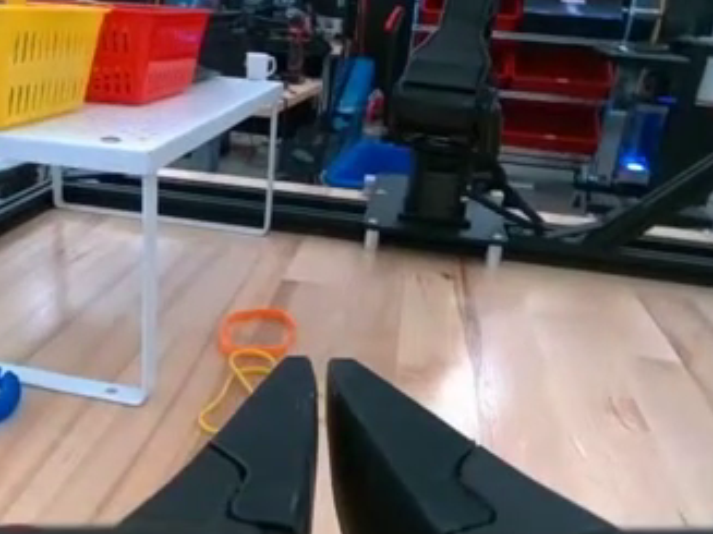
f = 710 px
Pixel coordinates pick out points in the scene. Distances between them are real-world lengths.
distance the spot at [288, 238] and the spot at [609, 310]
Approximately 27.1 cm.
From where this photo was taken, how far away is the spot at [288, 238]?
Approximately 64.6 cm.
Depth of the spot at [280, 269] from the viewer?
Approximately 57.2 cm.
